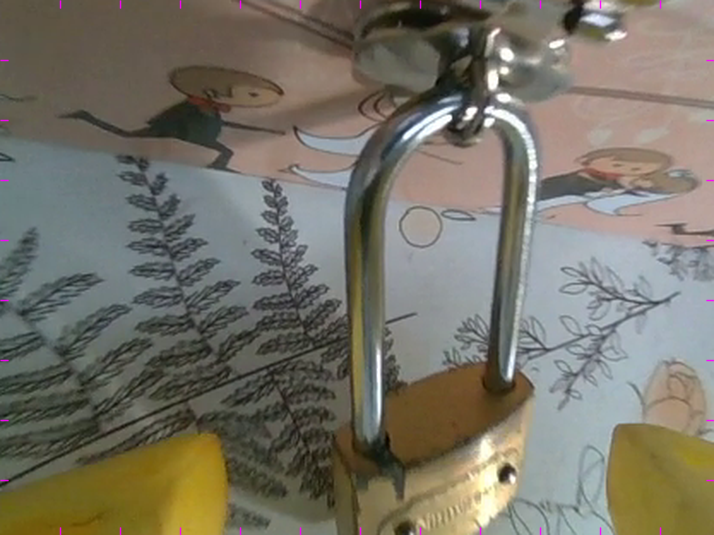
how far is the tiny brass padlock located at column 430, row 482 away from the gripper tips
roughly 8 millimetres

